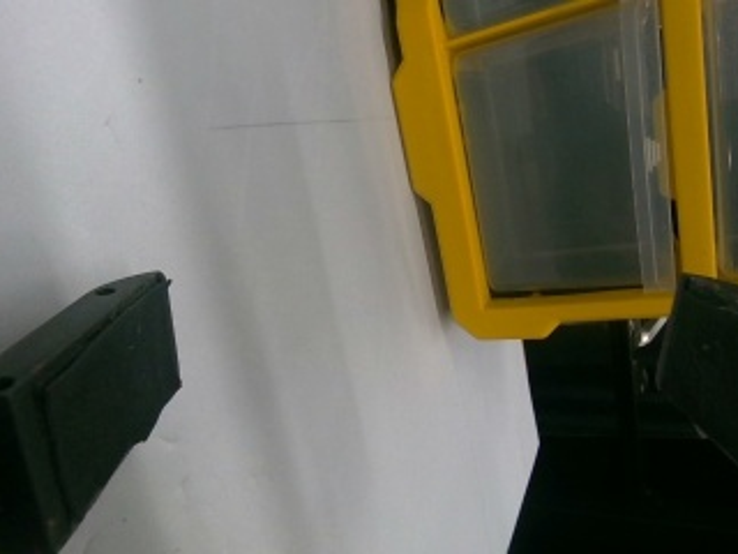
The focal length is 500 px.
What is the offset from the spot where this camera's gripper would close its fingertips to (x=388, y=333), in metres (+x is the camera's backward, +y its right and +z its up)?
(-0.091, -0.002, -0.014)

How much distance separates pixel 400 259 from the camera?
0.217 meters

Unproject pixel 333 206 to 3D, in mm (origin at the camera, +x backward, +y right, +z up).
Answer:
(-175, -12, 25)

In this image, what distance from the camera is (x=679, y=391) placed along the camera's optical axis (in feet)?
0.288

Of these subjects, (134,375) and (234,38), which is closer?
(134,375)

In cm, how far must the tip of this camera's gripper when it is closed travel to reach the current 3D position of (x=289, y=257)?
5.4

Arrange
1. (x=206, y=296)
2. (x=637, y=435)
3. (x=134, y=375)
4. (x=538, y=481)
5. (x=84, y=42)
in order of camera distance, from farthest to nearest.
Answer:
(x=538, y=481), (x=637, y=435), (x=206, y=296), (x=84, y=42), (x=134, y=375)

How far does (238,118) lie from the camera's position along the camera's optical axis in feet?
0.449

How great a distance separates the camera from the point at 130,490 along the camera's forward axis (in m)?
0.099

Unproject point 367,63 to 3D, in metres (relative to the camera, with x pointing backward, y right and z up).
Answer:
(-0.206, 0.000, 0.088)

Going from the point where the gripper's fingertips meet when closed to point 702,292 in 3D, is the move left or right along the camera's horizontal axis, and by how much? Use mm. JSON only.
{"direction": "right", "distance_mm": 46}

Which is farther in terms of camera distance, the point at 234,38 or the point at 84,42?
the point at 234,38

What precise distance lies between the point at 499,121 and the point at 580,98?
3.3cm

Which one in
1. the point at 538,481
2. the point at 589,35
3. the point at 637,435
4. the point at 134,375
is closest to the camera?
the point at 134,375

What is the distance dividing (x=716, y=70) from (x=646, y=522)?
3.902 feet

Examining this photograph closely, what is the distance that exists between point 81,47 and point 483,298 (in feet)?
0.614

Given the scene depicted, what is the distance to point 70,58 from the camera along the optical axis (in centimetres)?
9.7

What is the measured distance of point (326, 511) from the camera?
15.5 centimetres

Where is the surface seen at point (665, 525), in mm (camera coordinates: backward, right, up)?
(-1065, 641, -536)

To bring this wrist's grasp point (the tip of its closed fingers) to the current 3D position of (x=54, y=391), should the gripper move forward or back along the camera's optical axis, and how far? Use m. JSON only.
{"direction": "back", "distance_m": 0.055}

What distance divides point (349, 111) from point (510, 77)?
0.074 meters

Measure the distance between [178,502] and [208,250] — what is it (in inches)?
2.27

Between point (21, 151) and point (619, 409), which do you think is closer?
point (21, 151)

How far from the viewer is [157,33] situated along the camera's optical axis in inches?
4.53

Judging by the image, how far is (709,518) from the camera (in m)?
1.044

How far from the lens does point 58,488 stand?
0.059 m

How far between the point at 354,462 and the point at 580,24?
186mm
